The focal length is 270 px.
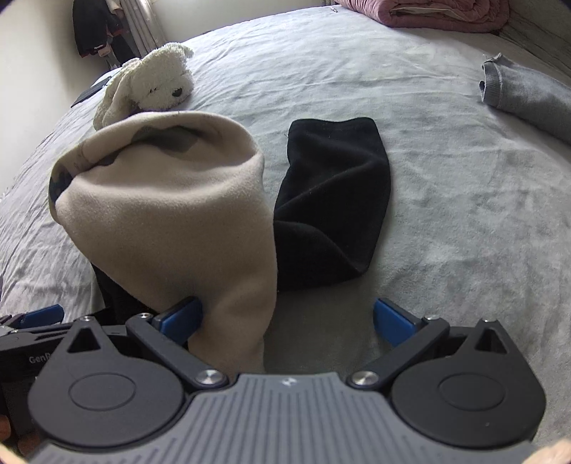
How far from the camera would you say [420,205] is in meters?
0.184

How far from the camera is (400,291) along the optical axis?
15.0 centimetres

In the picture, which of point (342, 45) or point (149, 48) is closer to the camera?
point (342, 45)

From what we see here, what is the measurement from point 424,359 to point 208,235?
0.108 metres

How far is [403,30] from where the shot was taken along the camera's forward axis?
1.633 ft

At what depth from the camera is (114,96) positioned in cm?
36.6

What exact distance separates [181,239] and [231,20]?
2500 mm

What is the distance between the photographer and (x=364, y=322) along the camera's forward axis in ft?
0.475

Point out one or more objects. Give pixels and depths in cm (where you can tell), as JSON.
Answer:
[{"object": "bed", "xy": [428, 185], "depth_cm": 19.4}, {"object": "black garment", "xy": [332, 199], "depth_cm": 18.3}, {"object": "grey cloth", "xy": [525, 95]}, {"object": "cream fleece garment", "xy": [170, 221], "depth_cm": 12.5}]

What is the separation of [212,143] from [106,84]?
146.7cm

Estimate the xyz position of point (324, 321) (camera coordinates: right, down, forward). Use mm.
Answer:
(22, 50, 150)

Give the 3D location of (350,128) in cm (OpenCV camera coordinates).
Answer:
(6.4, -10.8, 24.4)

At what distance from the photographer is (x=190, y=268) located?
12.7 cm

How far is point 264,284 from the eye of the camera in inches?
5.14

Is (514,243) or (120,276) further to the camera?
(514,243)

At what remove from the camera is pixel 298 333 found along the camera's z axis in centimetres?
15.0

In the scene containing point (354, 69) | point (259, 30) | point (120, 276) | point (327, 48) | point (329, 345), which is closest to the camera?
point (120, 276)

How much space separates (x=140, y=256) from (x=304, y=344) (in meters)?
0.103
